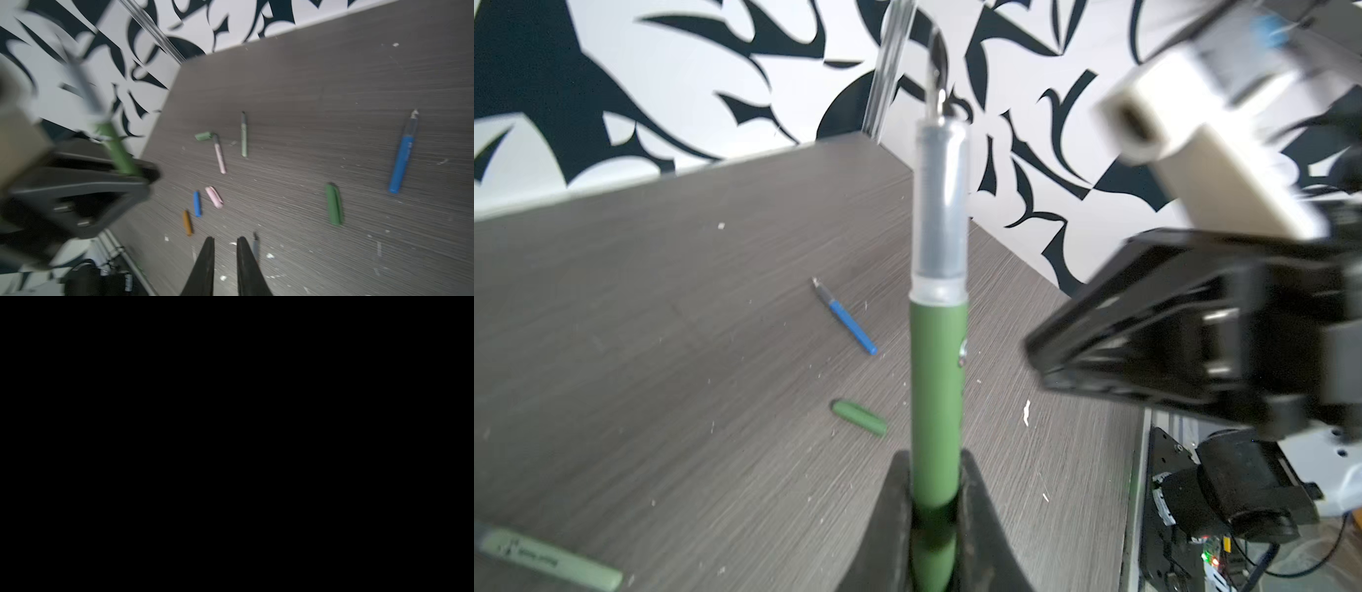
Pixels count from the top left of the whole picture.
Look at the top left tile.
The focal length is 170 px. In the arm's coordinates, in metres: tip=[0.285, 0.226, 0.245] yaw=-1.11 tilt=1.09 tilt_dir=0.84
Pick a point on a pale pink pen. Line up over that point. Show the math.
Pale pink pen: at (220, 158)
Spot straight below the gripper: (308, 244)
Gap right in the picture ~ -0.166 m
Gap up in the picture ~ 0.182 m
Picture right, in the arm's axes = (cos(yaw), sin(yaw)) = (cos(-1.11), sin(-1.11)) = (0.445, -0.896)
Picture up, in the arm's axes = (-sin(yaw), cos(yaw)) = (0.896, 0.445)
Move = gap right * picture right + gap up * picture up = -0.166 * (0.445, -0.896) + 0.182 * (0.896, 0.445) = (0.089, 0.230) m
New position = tip + move = (0.285, 0.226) + (0.089, 0.230) = (0.374, 0.456) m
Distance to move = sqrt(0.089**2 + 0.230**2) = 0.247 m
Lined up to begin with (within 0.02 m)? 0.247 >= 0.02, so no
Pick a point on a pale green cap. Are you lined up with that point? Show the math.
Pale green cap: at (204, 135)
Spot straight below the gripper: (308, 244)
Gap right in the picture ~ -0.223 m
Gap up in the picture ~ 0.265 m
Picture right, in the arm's axes = (cos(yaw), sin(yaw)) = (cos(-1.11), sin(-1.11)) = (0.445, -0.896)
Picture up, in the arm's axes = (-sin(yaw), cos(yaw)) = (0.896, 0.445)
Move = gap right * picture right + gap up * picture up = -0.223 * (0.445, -0.896) + 0.265 * (0.896, 0.445) = (0.138, 0.318) m
New position = tip + move = (0.285, 0.226) + (0.138, 0.318) = (0.423, 0.544) m
Distance to move = sqrt(0.138**2 + 0.318**2) = 0.347 m
Lined up (within 0.02 m)? 0.347 >= 0.02, so no
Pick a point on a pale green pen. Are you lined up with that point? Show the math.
Pale green pen: at (244, 135)
Spot straight below the gripper: (308, 244)
Gap right in the picture ~ -0.095 m
Gap up in the picture ~ 0.219 m
Picture right, in the arm's axes = (cos(yaw), sin(yaw)) = (cos(-1.11), sin(-1.11)) = (0.445, -0.896)
Picture up, in the arm's axes = (-sin(yaw), cos(yaw)) = (0.896, 0.445)
Move = gap right * picture right + gap up * picture up = -0.095 * (0.445, -0.896) + 0.219 * (0.896, 0.445) = (0.154, 0.183) m
New position = tip + move = (0.285, 0.226) + (0.154, 0.183) = (0.439, 0.409) m
Distance to move = sqrt(0.154**2 + 0.183**2) = 0.239 m
Lined up (within 0.02 m)? 0.239 >= 0.02, so no
